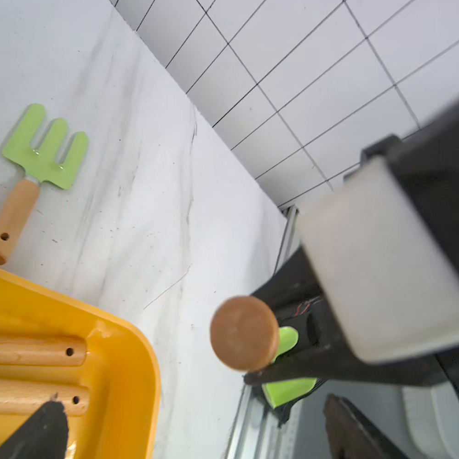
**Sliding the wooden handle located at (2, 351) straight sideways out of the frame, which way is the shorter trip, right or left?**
left

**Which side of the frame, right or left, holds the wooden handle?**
left

